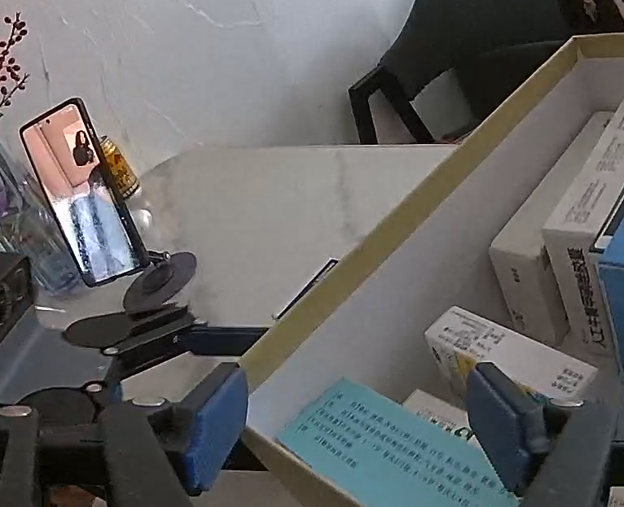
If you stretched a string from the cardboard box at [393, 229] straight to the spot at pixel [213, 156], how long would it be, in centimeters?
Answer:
roughly 60.1 cm
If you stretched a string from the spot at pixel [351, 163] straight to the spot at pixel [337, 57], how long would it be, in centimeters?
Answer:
roughly 59.4 cm
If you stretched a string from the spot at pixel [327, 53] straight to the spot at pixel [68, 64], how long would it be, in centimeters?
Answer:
roughly 50.5 cm
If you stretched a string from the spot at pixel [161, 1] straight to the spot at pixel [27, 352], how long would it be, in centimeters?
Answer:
roughly 73.5 cm
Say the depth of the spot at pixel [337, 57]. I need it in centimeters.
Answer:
roughly 113.5 cm
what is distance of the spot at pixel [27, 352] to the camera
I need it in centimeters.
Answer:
roughly 31.1 cm
